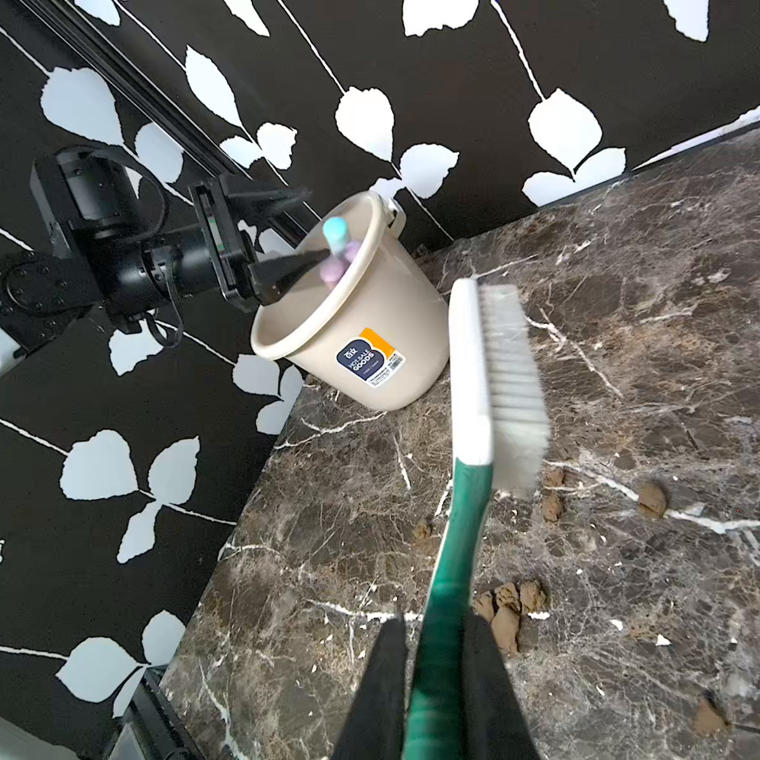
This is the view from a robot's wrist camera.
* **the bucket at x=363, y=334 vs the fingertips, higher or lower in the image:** higher
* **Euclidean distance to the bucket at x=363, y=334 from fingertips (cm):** 37.3
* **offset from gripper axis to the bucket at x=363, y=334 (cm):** left 7.4 / down 6.2
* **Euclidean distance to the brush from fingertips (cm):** 5.8
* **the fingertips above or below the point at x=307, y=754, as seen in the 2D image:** above
